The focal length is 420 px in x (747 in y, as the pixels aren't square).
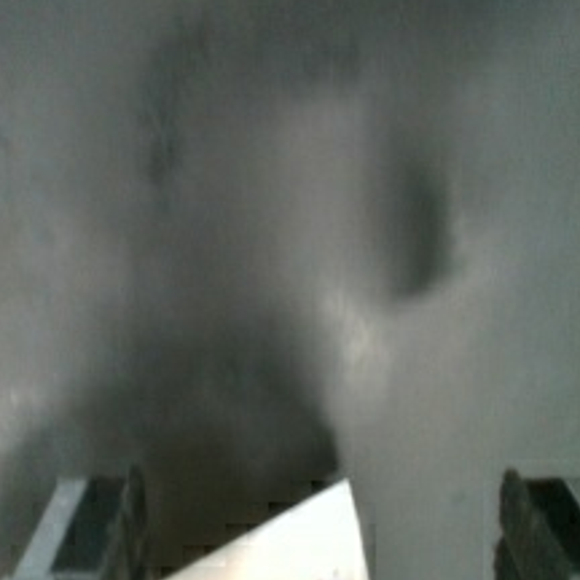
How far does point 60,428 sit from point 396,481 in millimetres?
83

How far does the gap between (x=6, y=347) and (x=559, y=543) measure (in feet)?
0.342

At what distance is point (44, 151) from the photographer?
7.6 centimetres

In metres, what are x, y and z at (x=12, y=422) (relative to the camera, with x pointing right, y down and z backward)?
(-0.059, 0.016, -0.091)

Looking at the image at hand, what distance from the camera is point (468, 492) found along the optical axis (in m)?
0.122

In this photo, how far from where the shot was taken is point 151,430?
0.098 metres

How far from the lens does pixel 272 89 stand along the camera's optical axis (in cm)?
7.9

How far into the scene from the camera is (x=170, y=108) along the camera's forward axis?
0.077 m

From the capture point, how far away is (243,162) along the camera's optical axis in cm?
8.2

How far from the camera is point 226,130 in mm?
80

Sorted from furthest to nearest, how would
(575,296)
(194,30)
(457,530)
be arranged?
(457,530) > (575,296) > (194,30)

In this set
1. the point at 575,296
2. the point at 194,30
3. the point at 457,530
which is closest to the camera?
the point at 194,30

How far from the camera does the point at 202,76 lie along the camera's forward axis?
0.251 ft

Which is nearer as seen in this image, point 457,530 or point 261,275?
point 261,275

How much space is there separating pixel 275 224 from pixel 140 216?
26 millimetres

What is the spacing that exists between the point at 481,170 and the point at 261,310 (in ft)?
0.166

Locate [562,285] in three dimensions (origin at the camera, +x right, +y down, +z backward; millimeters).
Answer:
(67, -1, -104)

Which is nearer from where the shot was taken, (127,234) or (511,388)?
(127,234)

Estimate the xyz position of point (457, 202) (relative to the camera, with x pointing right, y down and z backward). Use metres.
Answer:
(0.037, -0.011, -0.093)

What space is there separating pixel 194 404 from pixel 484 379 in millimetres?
73

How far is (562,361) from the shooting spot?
0.112 metres

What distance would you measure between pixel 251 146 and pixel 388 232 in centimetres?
3.2

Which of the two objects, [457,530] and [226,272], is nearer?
[226,272]
